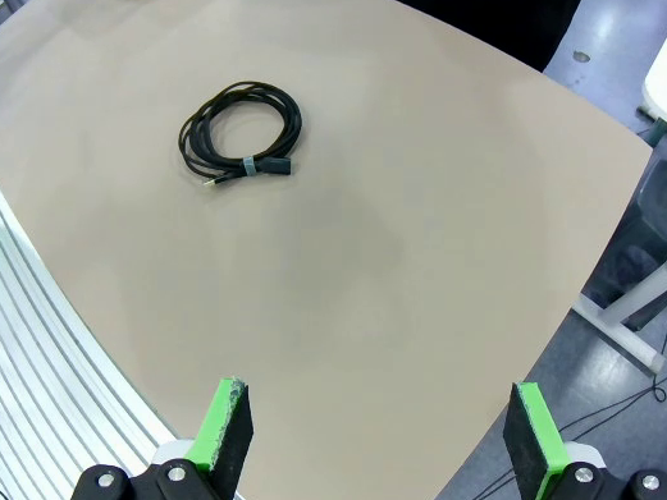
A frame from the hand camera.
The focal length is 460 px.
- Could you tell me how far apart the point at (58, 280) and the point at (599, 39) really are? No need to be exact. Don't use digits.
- Two hundred thirteen centimetres.
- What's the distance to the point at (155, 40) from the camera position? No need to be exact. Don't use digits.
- Sixty-four centimetres.
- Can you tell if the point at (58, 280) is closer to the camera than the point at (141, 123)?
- Yes.
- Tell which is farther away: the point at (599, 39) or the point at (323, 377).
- The point at (599, 39).
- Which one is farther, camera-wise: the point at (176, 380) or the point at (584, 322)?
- The point at (584, 322).
